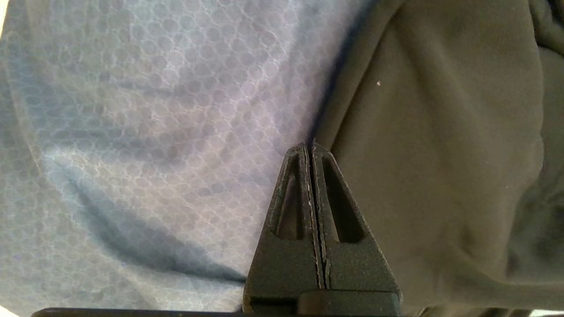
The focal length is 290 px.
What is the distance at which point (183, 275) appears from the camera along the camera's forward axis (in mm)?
165

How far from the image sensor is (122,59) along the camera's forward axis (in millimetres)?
132

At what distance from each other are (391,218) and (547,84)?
0.150 m

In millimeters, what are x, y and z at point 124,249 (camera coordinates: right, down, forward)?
(-86, 47, 154)

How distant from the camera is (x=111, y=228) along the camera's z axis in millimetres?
153

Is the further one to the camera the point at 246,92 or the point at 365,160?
the point at 365,160

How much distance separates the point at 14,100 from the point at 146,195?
0.074 meters

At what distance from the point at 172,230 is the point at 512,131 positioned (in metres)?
0.238

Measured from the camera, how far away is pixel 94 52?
0.429 feet

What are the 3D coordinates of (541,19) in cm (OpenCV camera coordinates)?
(17.2, -9.5, 18.9)

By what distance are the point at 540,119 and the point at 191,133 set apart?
0.793 ft

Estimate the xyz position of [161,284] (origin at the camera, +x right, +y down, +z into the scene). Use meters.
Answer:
(-0.066, 0.067, 0.155)

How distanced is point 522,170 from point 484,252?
7.2 cm

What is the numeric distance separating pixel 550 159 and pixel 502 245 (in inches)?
3.16

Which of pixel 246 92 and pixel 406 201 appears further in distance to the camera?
pixel 406 201

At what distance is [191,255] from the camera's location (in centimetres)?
17.7

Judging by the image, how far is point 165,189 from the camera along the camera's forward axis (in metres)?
0.149

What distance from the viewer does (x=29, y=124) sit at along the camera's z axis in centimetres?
13.6

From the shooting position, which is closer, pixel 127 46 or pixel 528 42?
pixel 127 46

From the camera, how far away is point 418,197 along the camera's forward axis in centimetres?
20.9

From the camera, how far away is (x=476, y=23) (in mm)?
172
